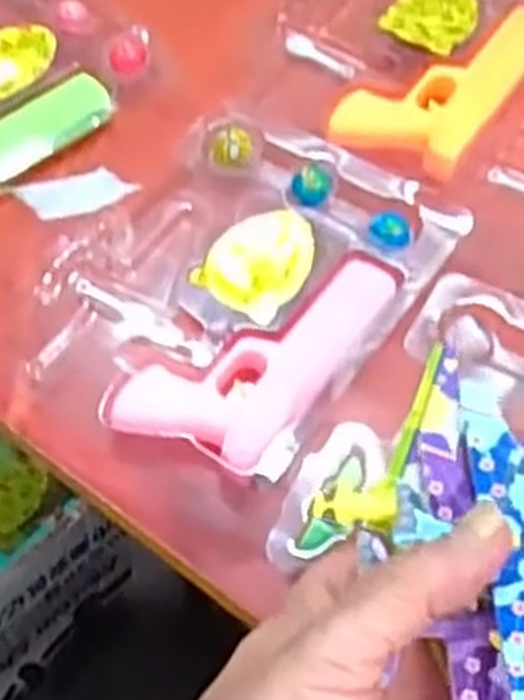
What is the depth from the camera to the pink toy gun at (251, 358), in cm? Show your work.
Edge pixels: (105, 425), (398, 270)
Physical span parallel to the image plane: about 13.1 cm
Span in pixels = sqrt((398 - 105)^2 + (425 - 270)^2) = 331 px
Focal length: about 1030 px
Depth = focal length * physical span / span in pixels = 1030 * 13.1 / 331 = 40.8 cm
